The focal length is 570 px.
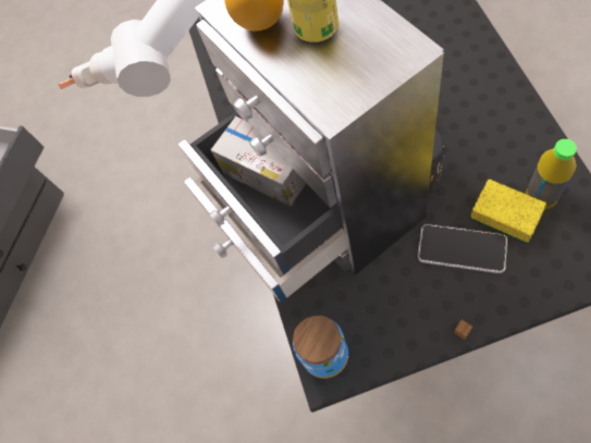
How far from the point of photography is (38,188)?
214.3 cm

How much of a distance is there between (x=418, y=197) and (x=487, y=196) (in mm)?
143

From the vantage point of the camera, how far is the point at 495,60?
43.79 inches

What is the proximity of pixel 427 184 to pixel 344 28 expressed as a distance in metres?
0.320

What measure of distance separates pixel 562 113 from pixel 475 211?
1409mm

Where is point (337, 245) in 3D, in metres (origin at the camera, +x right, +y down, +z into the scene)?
(0.065, 0.036, 0.859)

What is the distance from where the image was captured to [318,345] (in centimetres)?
81.6

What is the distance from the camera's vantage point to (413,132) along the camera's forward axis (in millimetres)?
707

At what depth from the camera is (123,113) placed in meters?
2.428

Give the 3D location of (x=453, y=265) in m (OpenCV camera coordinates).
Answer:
(0.267, 0.074, 0.942)

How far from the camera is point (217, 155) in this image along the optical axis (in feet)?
2.717

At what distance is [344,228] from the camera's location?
2.635 feet

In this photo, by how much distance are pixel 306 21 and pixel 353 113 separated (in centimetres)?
11.6

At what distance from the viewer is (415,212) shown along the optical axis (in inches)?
36.97

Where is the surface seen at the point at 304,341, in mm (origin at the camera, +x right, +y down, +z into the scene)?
(14, 173, 822)

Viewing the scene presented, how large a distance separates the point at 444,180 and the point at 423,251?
0.494 feet

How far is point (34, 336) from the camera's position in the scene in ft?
6.763
